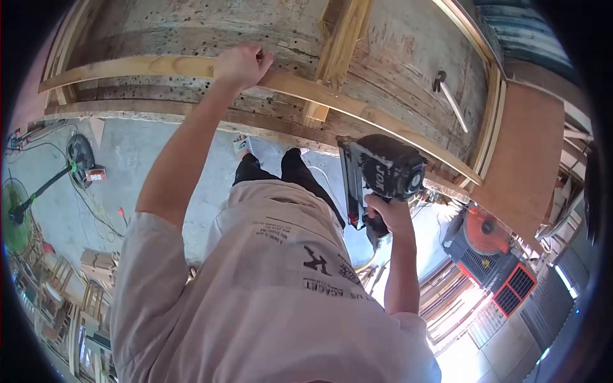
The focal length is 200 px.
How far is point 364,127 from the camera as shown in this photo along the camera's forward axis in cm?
52.8

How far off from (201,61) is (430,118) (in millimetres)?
736

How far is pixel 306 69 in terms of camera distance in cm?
42.5

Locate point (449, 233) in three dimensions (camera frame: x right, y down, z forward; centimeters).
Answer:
(229.8, 57.4, 237.8)

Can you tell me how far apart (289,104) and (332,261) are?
38.2 centimetres

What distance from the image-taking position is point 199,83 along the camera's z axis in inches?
14.41

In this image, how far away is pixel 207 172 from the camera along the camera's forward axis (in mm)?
1189

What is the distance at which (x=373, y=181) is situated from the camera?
0.301 metres

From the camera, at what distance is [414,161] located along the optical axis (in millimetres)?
238

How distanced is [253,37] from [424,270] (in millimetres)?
3846

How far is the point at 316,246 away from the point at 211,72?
0.370 meters

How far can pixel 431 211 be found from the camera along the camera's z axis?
6.482ft

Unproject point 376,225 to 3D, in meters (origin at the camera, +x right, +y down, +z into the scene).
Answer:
(0.156, 0.061, 0.386)

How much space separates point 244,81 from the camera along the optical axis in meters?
0.288

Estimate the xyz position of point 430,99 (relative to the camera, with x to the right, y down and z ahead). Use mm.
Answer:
(473, -358, 536)

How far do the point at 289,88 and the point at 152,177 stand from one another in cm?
30.0

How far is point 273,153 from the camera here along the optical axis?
3.934 feet
